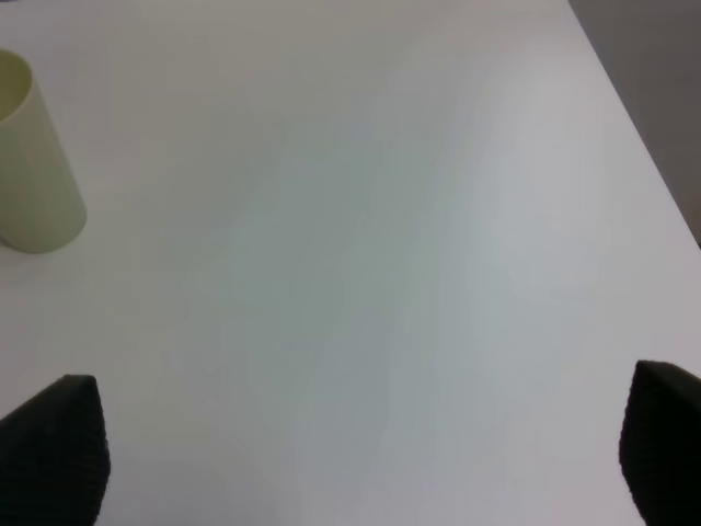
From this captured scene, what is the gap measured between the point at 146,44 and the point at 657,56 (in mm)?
649

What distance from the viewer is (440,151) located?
51.1cm

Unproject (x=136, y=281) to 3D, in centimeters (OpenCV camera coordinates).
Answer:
(-13.9, 1.1, 42.9)

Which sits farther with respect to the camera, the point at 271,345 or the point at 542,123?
the point at 542,123

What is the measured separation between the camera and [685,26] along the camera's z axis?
838 mm

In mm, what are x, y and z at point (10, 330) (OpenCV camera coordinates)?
(-205, 40, 404)

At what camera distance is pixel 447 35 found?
0.603 meters

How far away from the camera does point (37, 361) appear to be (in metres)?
0.392

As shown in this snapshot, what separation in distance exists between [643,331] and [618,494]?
33.9cm

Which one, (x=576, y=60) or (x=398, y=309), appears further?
(x=576, y=60)

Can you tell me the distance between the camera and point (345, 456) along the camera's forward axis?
14.30 inches

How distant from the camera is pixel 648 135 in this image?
1003mm

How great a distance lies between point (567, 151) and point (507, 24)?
0.168 metres

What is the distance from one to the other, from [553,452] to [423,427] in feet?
0.236

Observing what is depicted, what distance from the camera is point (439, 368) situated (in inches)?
15.65

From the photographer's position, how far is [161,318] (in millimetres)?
413

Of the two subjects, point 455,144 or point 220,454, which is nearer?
point 220,454

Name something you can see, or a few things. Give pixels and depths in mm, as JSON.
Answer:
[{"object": "pale green cup", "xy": [33, 175], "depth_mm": 385}]
